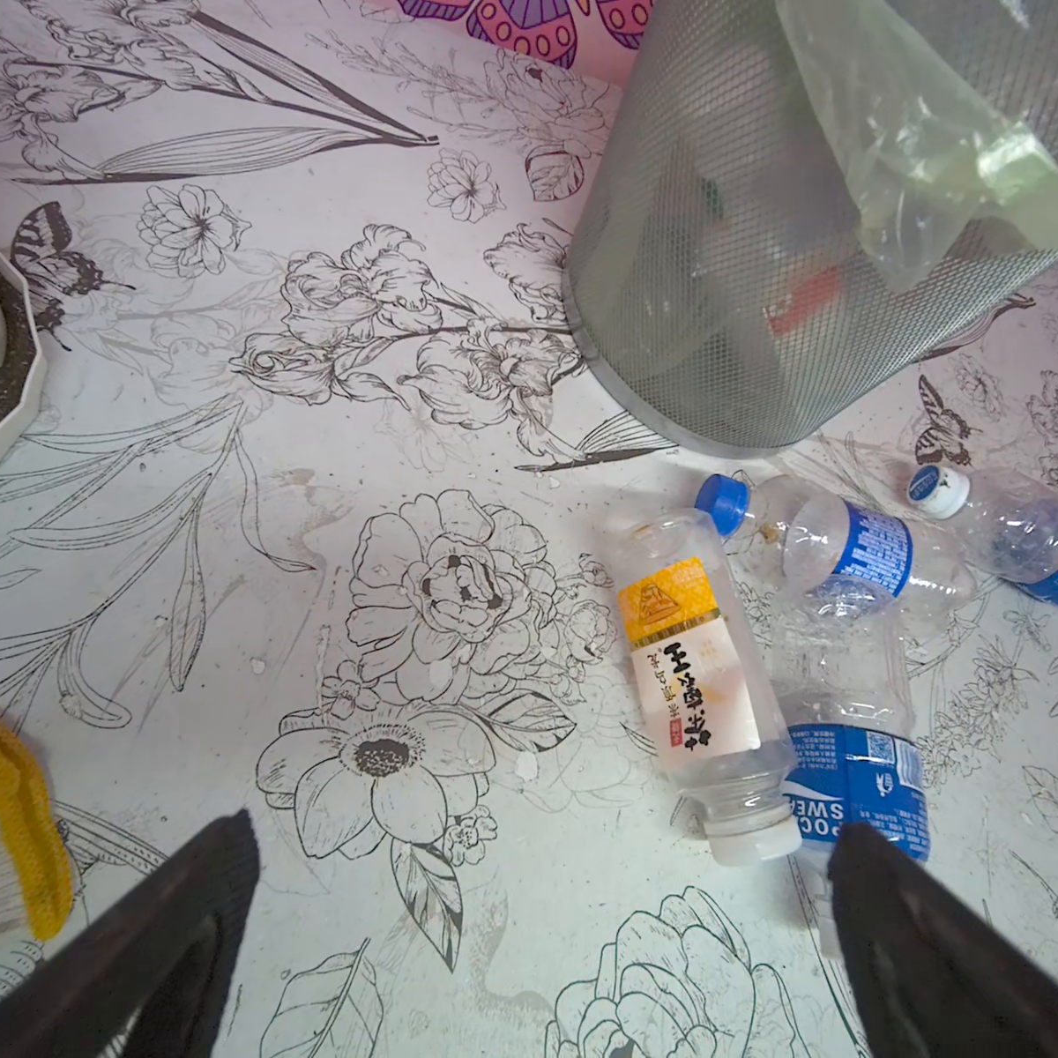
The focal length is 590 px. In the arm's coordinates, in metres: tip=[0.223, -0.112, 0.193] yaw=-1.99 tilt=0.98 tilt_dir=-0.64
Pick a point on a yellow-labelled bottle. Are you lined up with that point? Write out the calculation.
Yellow-labelled bottle: at (706, 696)
Spot straight below the gripper: (405, 850)
Error right in the image ≈ 0.126 m
Error up in the image ≈ 0.061 m
Image right, in the arm's axes = (cos(yaw), sin(yaw)) = (cos(-1.99), sin(-1.99)) = (-0.407, -0.913)
Image up, in the arm's axes = (-sin(yaw), cos(yaw)) = (0.913, -0.407)
Move = error right × image right + error up × image up = 0.126 × (-0.407, -0.913) + 0.061 × (0.913, -0.407) = (0.004, -0.140) m
Target = tip + move = (0.223, -0.112) + (0.004, -0.140) = (0.227, -0.252) m
Length of the move = √(0.004² + (-0.140)²) = 0.140 m
Lined up (within 0.02 m)? 0.140 ≥ 0.02, so no
